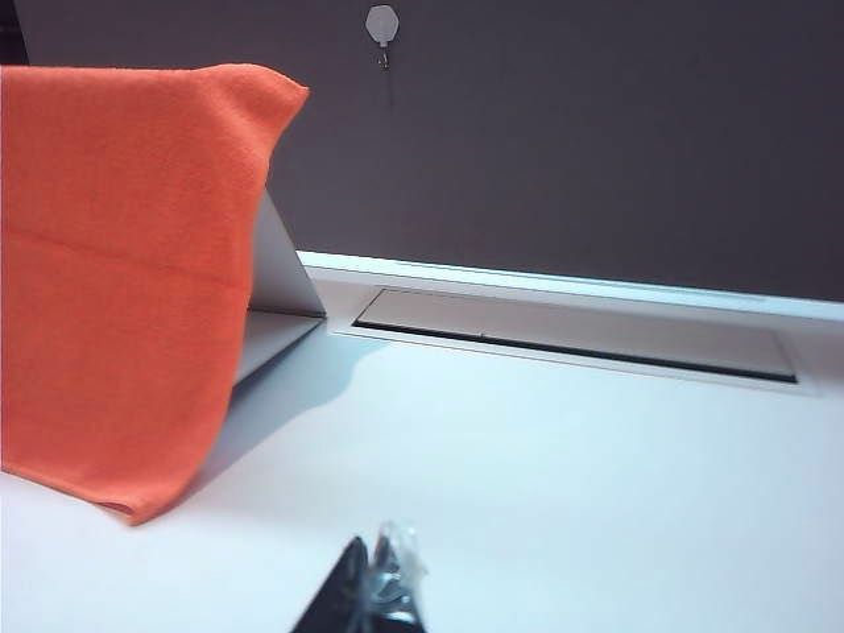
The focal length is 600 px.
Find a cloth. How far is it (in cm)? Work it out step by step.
Location: (119, 264)
Opposite edges: (160, 70), (160, 513)
Size in pixels = 513 - 70 = 443 px
Real size ~ 25.0 cm
Depth = focal length * real size / size in pixels = 600 * 25.0 / 443 = 33.9 cm
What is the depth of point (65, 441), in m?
0.366
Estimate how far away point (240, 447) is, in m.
0.389
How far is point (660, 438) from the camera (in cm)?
40.2
